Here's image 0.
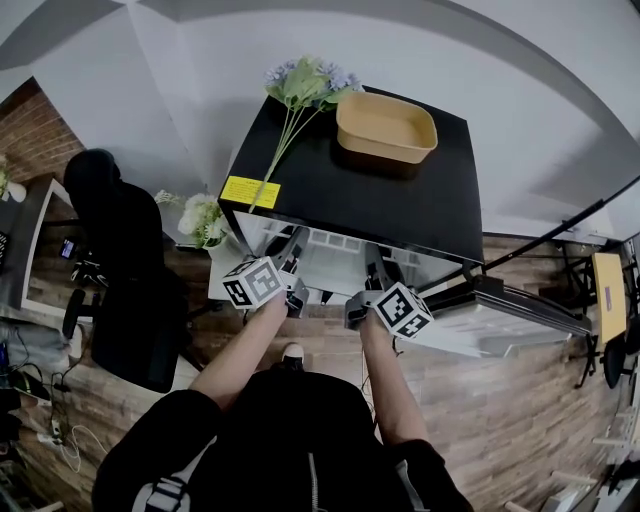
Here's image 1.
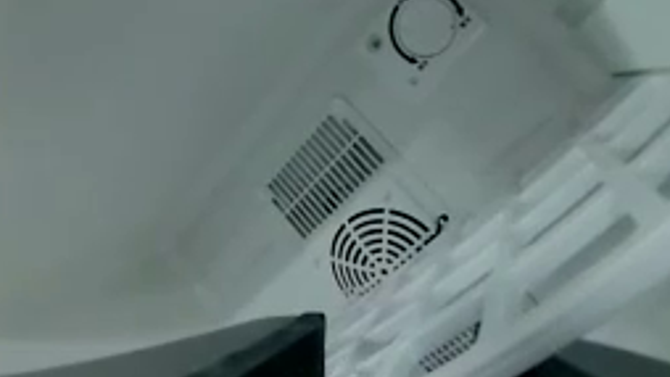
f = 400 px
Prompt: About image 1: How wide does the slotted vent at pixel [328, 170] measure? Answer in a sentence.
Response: I'd put it at 48 mm.

